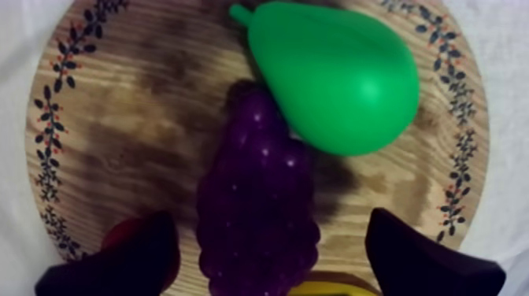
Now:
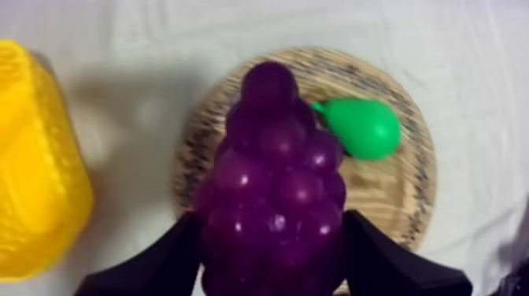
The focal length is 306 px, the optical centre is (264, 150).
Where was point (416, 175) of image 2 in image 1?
[450, 171]
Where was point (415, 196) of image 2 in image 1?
[443, 208]
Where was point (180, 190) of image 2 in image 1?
[38, 176]
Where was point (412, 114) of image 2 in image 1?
[457, 57]
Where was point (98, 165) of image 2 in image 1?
out of view
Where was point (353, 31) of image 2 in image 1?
out of view
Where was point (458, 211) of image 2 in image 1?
[502, 227]
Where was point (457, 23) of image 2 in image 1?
out of view
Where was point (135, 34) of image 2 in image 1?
out of view
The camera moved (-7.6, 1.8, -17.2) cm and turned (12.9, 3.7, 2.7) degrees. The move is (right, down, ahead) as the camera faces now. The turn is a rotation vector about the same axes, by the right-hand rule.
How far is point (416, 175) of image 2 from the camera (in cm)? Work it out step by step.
In image 1: (450, 171)
Lens distortion: too large to triangulate
Depth ~ 35.2 cm
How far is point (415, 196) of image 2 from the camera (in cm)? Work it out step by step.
In image 1: (443, 208)
Lens distortion: too large to triangulate
Depth ~ 35.5 cm
